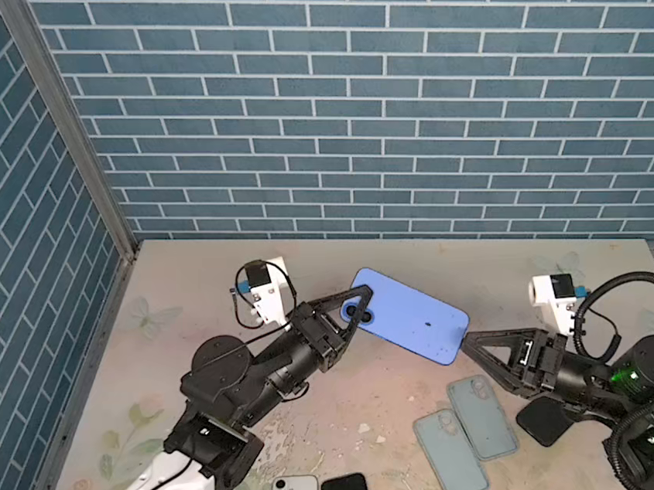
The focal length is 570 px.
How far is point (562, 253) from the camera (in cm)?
123.7
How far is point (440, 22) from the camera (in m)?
0.904
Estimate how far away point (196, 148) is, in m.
1.087
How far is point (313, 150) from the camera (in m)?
1.091
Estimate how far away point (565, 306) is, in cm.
67.1
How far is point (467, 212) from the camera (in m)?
1.213
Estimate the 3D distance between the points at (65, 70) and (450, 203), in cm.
74.2
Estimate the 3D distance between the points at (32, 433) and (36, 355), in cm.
12.8
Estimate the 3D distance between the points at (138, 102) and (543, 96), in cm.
71.6
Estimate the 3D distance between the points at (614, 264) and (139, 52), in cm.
100.5
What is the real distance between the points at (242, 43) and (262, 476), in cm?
70.2
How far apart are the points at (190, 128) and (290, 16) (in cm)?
29.2
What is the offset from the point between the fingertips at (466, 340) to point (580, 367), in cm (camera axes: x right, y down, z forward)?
12.0, 2.7, -3.4
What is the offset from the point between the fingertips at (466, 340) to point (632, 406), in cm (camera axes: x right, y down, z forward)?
15.6, 6.0, -8.2
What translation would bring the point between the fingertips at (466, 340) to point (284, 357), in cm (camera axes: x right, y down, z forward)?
-20.4, 1.5, -4.0
